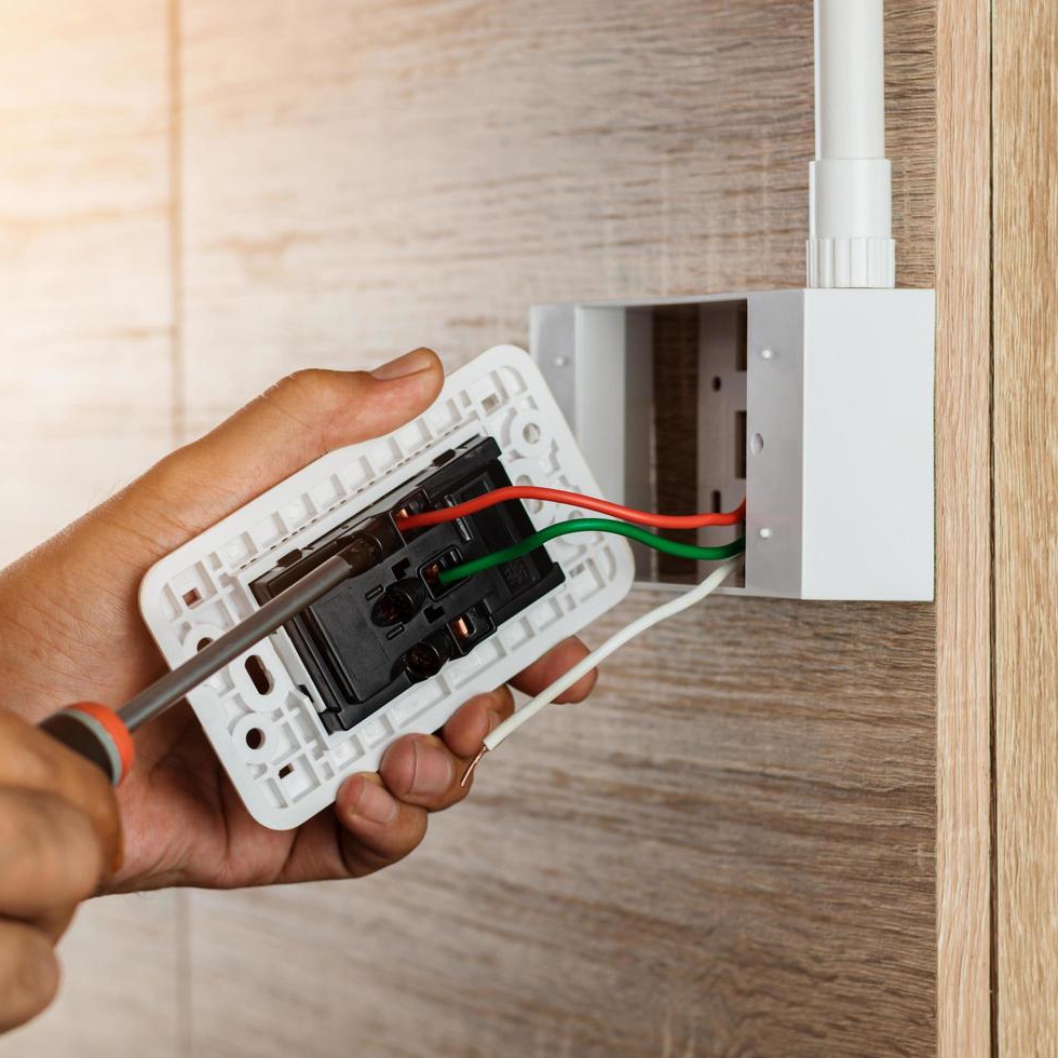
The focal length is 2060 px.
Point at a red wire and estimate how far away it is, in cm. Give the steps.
Position in the image: (569, 502)
Edge pixels: (398, 517), (741, 514)
Apparent size = √((741 - 398)² + (517 - 514)²) = 343 px
True size ≈ 9.6 cm
Depth = focal length × true size / apparent size = 2060 × 9.6 / 343 = 57.7 cm
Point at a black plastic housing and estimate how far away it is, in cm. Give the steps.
Position in the image: (408, 587)
Edge pixels: (312, 679), (510, 483)
Apparent size = √((510 - 312)² + (679 - 483)²) = 279 px
True size ≈ 7.8 cm
Depth = focal length × true size / apparent size = 2060 × 7.8 / 279 = 57.6 cm
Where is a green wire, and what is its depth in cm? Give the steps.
Position in the image: (592, 529)
Edge pixels: (439, 577), (741, 538)
Apparent size = √((741 - 439)² + (577 - 538)²) = 305 px
True size ≈ 8.6 cm
Depth = focal length × true size / apparent size = 2060 × 8.6 / 305 = 58.1 cm
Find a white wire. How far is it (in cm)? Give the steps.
Position in the image: (608, 651)
Edge pixels: (484, 743), (737, 558)
Apparent size = √((737 - 484)² + (743 - 558)²) = 313 px
True size ≈ 8.9 cm
Depth = focal length × true size / apparent size = 2060 × 8.9 / 313 = 58.6 cm
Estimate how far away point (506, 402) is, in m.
0.602
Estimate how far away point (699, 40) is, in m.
0.630
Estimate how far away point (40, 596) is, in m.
0.628
